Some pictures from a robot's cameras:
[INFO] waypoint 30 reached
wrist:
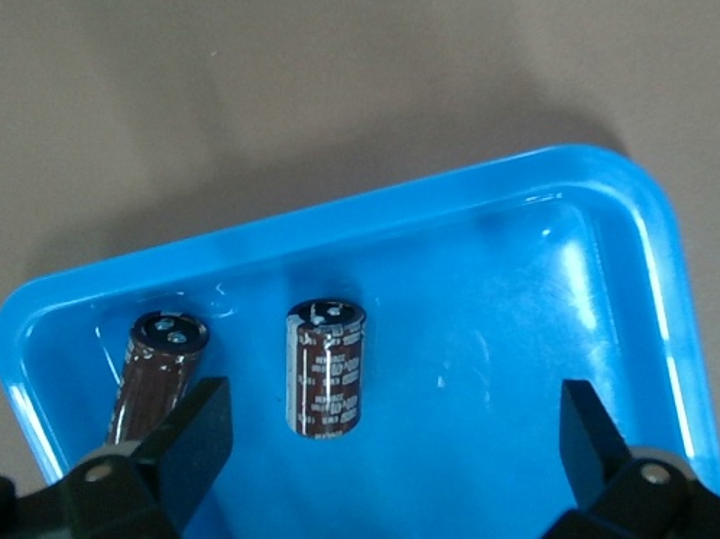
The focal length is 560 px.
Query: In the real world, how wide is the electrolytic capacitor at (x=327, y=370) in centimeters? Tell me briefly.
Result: About 2.7 cm, judging by the image.
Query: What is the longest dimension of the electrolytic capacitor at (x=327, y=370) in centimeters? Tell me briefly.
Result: 5.2 cm, roughly.
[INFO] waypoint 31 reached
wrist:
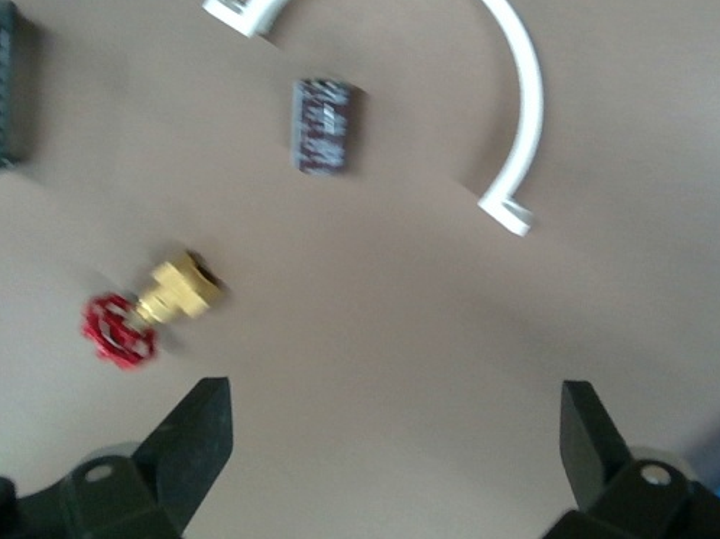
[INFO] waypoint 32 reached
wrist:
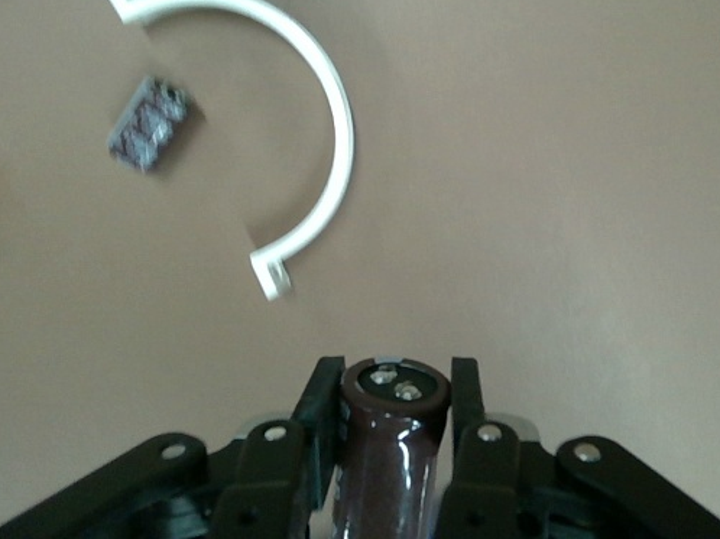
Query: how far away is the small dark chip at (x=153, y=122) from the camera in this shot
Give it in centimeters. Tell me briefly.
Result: Approximately 30.6 cm.
